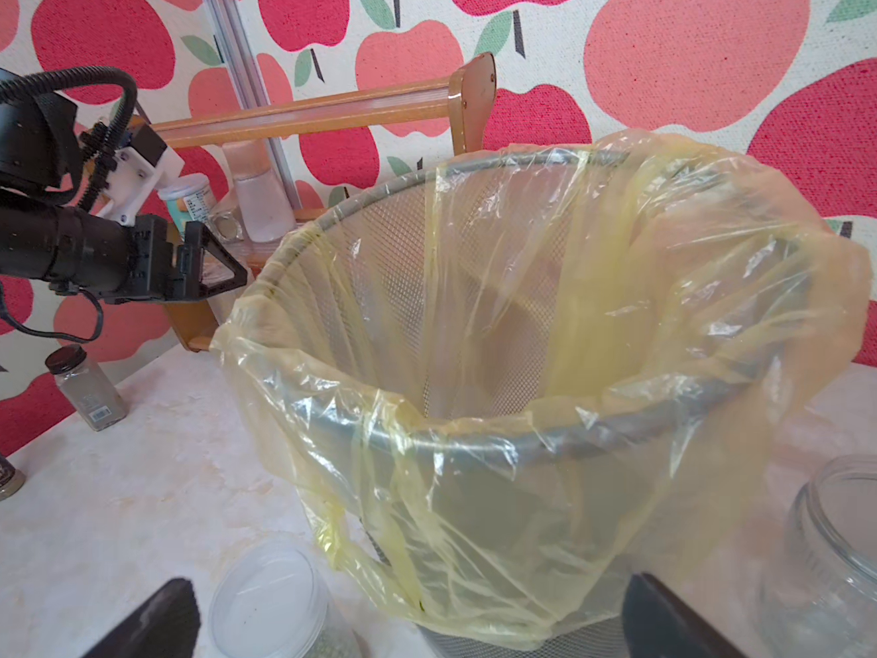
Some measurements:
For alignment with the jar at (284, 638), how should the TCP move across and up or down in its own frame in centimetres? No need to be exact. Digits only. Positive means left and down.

(7, 15)

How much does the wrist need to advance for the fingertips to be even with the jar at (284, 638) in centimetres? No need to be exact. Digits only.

9

